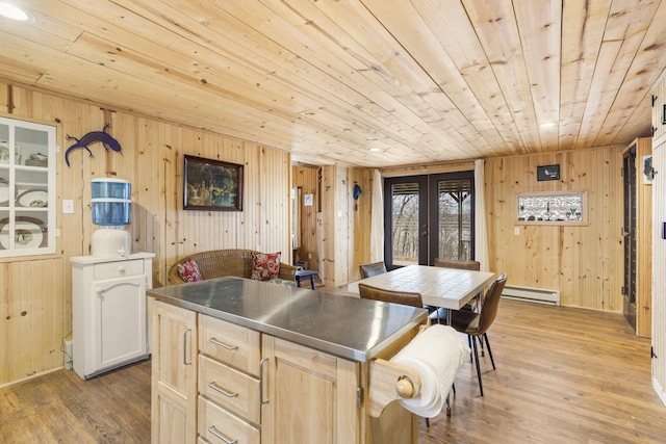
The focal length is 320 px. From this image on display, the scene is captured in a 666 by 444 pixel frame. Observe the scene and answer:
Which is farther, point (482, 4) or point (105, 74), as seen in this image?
point (105, 74)

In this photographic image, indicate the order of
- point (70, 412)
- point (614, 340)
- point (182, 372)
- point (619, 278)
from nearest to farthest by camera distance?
1. point (182, 372)
2. point (70, 412)
3. point (614, 340)
4. point (619, 278)

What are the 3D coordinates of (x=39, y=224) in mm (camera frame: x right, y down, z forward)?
(-2384, 17, 2631)

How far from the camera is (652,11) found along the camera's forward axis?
1.56 m

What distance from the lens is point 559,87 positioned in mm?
2465

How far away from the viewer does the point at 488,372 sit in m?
2.71

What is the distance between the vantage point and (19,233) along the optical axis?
2539 mm

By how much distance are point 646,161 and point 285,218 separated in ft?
14.0

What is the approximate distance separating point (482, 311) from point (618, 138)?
11.4ft

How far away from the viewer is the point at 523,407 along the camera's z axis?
222 cm

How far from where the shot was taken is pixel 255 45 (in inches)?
73.5

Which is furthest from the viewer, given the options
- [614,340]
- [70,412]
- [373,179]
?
[373,179]

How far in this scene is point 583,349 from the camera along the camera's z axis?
125 inches

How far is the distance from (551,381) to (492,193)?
3401 mm

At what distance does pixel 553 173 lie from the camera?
4.86m

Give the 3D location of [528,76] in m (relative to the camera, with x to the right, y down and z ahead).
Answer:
(1.36, -1.02, 2.26)

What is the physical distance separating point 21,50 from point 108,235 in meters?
1.38

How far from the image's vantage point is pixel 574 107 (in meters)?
2.91

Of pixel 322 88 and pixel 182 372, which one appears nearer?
pixel 182 372

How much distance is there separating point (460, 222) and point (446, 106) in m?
3.26

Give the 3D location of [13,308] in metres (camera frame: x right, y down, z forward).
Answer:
(-2.47, 0.67, 2.50)

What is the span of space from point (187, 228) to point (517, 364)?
3552 mm

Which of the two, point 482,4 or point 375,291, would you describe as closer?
point 482,4
